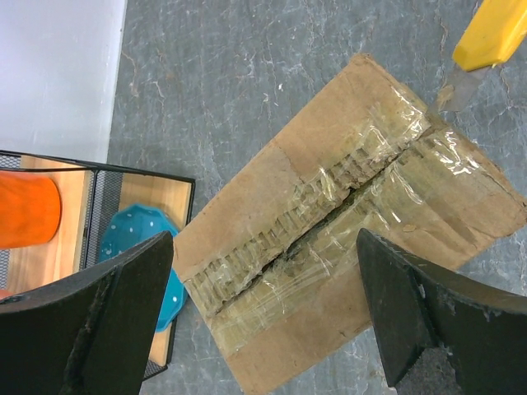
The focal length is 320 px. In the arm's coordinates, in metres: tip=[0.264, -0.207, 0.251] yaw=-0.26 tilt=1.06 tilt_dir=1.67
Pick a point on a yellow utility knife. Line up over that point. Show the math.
Yellow utility knife: at (496, 30)
Where the gripper would land: (284, 237)
Error right in the picture ≈ 0.091 m
Error up in the picture ≈ 0.071 m
Picture right, in the arm's axes = (cos(yaw), sin(yaw)) = (cos(-0.26), sin(-0.26)) = (0.966, -0.257)
Picture up, in the arm's axes = (-sin(yaw), cos(yaw)) = (0.257, 0.966)
Move = error right * picture right + error up * picture up = 0.091 * (0.966, -0.257) + 0.071 * (0.257, 0.966) = (0.106, 0.045) m
New position = tip + move = (0.264, -0.207) + (0.106, 0.045) = (0.370, -0.162) m
Length of the move = sqrt(0.106^2 + 0.045^2) = 0.115 m
Already lined up (within 0.02 m)? 0.115 >= 0.02, so no
